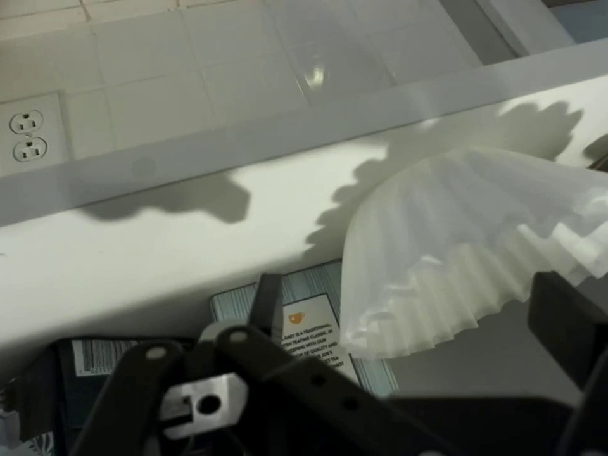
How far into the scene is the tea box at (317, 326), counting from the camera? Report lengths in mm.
About 252 millimetres.

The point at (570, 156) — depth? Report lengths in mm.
About 256 millimetres.

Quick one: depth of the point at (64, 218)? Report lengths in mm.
About 155 millimetres.

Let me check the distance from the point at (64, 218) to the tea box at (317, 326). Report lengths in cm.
About 14.1 centimetres.

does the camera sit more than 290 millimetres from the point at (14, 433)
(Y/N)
N.

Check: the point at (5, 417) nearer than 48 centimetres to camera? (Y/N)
Y.

